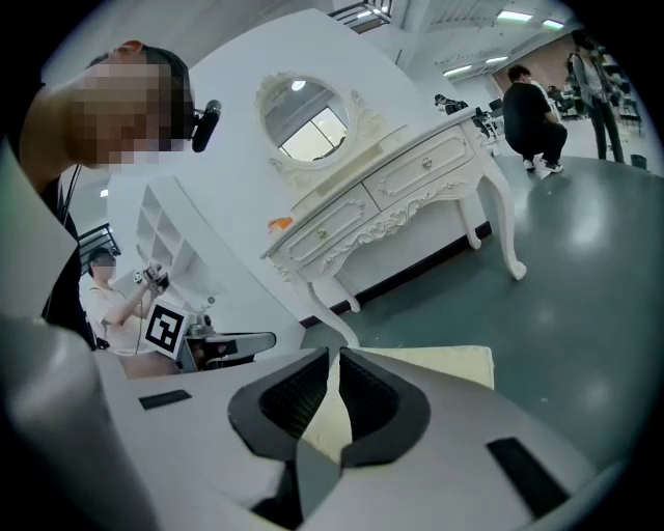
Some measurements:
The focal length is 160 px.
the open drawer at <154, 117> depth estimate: no open drawer visible
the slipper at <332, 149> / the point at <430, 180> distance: slipper not visible
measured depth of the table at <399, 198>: 46.1 cm
